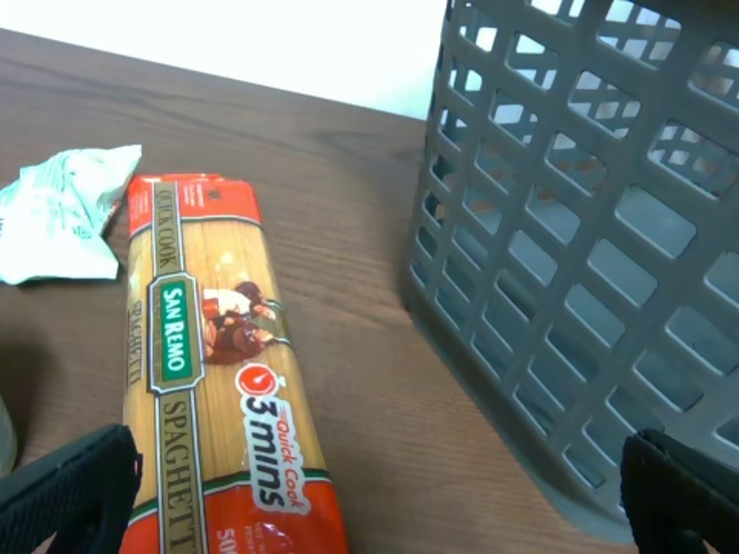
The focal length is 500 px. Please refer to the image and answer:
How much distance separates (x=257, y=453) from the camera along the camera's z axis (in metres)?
0.212

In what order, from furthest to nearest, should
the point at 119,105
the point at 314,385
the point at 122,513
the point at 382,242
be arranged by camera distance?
the point at 119,105 → the point at 382,242 → the point at 314,385 → the point at 122,513

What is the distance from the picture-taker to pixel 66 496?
0.252ft

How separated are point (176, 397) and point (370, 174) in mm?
301

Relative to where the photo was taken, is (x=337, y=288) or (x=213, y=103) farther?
(x=213, y=103)

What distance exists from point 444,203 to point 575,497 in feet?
0.535

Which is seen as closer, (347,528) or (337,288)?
(347,528)

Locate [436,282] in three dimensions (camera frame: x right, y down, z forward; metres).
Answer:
(0.040, 0.003, 0.298)

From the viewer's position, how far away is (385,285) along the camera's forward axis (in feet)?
1.177

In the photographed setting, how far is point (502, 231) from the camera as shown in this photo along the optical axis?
0.771 ft

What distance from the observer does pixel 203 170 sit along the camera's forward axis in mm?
420

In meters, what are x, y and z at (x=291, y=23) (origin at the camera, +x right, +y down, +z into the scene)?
(-0.084, -0.274, 0.540)

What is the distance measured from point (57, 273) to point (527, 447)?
0.277 m

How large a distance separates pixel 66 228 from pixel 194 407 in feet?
0.483

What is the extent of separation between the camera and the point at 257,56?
0.563 meters

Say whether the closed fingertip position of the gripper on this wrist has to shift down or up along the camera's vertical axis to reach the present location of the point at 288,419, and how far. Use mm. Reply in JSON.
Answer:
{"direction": "down", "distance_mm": 31}

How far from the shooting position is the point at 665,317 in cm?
17.1

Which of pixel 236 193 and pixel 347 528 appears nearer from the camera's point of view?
pixel 347 528

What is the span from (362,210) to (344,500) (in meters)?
0.247

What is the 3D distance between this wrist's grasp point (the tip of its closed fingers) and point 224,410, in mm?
147

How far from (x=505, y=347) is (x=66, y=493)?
8.60 inches

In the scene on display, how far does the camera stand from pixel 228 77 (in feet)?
1.878

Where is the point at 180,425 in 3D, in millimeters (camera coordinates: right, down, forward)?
(-81, 64, 216)

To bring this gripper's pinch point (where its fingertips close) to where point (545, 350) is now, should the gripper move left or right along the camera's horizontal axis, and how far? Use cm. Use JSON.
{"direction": "right", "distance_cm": 8.2}

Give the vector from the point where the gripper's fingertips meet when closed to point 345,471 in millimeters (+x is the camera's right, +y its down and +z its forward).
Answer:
(-13, 63, 154)

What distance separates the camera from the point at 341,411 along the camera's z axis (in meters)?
0.274

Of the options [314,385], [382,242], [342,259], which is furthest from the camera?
[382,242]
